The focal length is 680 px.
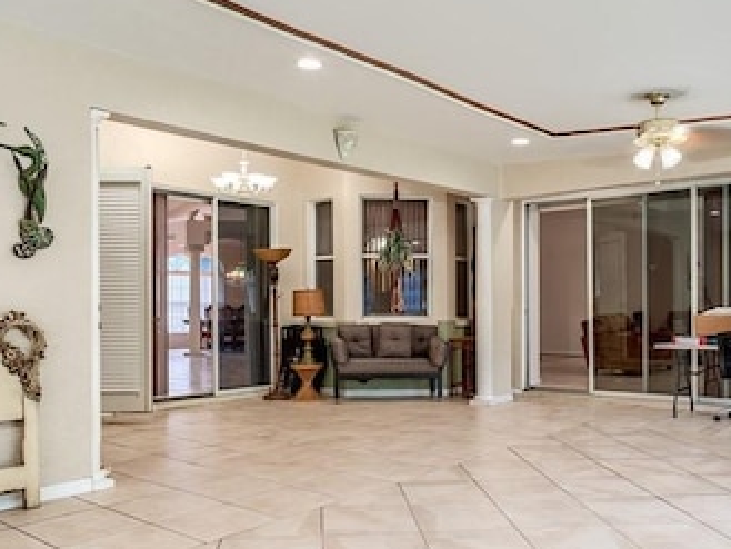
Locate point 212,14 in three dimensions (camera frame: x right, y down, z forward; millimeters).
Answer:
(-831, -1404, 3839)

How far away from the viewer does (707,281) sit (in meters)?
7.25

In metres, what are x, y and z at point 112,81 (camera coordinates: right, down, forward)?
(-1.59, -1.21, 4.43)

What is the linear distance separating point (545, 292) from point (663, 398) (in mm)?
2193

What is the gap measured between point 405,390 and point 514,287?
74.1 inches

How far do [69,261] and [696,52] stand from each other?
13.4ft

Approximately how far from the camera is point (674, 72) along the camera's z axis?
4.72 meters

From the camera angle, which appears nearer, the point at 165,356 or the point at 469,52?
the point at 469,52

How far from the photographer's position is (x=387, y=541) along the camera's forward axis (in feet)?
10.5

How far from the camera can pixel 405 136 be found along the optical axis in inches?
260

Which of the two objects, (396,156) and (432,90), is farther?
(396,156)

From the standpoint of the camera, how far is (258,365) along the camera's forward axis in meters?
8.82

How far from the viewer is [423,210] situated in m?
8.90

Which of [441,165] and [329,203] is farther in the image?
[329,203]

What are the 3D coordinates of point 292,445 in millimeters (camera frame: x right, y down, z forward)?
(-590, 1400, 5475)

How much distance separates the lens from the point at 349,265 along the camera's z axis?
28.6ft

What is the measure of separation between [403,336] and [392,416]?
165 cm

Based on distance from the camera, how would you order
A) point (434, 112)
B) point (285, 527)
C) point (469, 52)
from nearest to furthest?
point (285, 527)
point (469, 52)
point (434, 112)

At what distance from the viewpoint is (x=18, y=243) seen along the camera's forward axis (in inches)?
156

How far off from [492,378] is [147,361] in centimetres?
384

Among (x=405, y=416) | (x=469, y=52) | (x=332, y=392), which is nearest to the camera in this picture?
(x=469, y=52)

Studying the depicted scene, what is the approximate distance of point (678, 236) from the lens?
7.49 m

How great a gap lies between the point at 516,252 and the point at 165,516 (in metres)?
6.01
